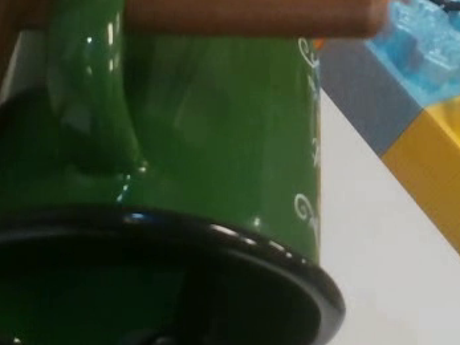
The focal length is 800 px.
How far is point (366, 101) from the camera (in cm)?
93.7
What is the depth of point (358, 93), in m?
0.942
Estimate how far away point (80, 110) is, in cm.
13.6
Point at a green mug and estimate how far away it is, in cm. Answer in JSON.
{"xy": [141, 198], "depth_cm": 14.5}
